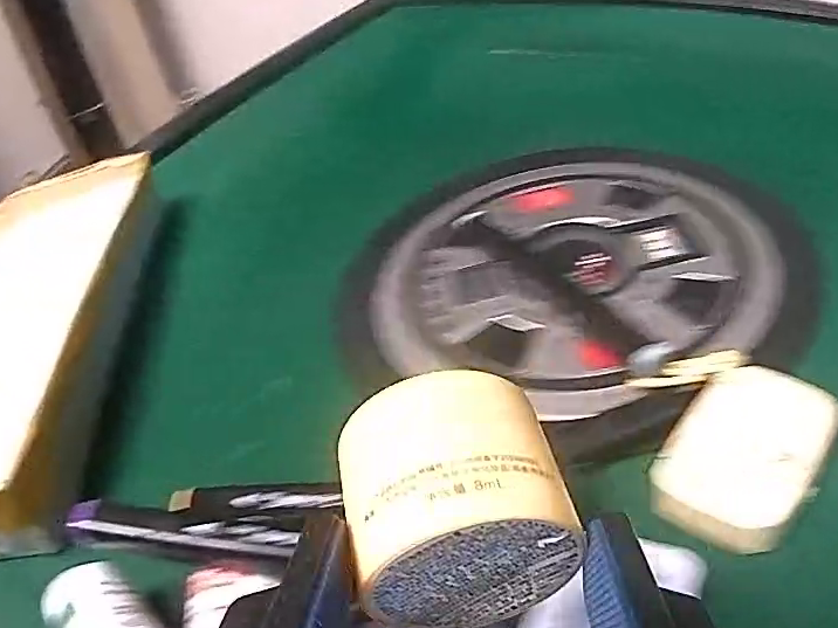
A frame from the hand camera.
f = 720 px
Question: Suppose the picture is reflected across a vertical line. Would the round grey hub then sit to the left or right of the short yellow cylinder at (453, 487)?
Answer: left

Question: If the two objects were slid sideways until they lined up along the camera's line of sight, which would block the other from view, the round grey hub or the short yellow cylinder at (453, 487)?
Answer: the short yellow cylinder

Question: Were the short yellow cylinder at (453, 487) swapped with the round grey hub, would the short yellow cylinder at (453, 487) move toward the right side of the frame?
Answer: yes

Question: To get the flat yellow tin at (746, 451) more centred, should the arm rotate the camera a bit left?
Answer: no

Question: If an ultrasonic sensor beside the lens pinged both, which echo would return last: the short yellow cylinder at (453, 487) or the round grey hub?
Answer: the round grey hub

